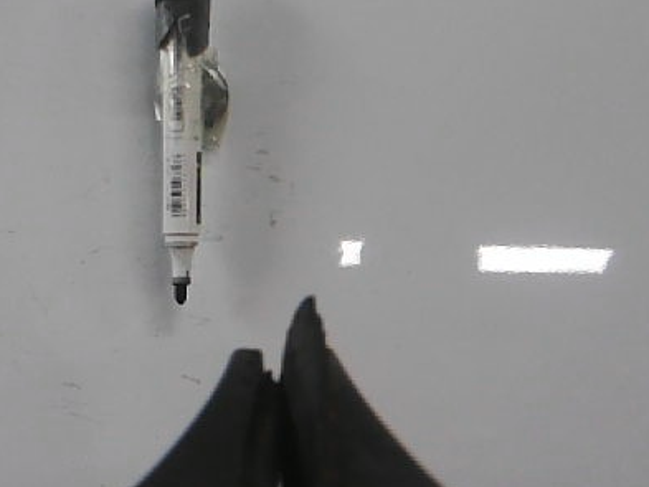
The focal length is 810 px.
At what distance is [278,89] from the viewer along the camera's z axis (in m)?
0.33

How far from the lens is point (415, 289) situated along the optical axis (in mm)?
322

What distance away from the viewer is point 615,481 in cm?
31.3

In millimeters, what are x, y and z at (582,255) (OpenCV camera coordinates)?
(100, 4, 323)

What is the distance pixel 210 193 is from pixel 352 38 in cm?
8.6

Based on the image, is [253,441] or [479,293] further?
[479,293]

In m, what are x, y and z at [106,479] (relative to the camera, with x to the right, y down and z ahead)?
(-0.084, 0.090, 0.312)

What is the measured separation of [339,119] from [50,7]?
0.13 metres

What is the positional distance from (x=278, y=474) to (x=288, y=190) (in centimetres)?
23.4

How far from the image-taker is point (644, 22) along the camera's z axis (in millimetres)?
331

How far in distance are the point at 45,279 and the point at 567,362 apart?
20.6 centimetres

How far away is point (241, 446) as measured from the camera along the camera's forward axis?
0.275 ft

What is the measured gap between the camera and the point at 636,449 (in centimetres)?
31.4

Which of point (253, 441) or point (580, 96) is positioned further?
point (580, 96)

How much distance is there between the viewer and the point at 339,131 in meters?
0.33

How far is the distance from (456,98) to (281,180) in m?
0.08

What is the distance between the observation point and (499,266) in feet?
1.06

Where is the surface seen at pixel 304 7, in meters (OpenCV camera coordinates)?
(-0.008, -0.097, 0.333)

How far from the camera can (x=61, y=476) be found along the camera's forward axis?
0.31 meters

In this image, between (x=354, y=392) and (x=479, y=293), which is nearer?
(x=354, y=392)

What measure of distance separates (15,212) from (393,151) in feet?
0.51
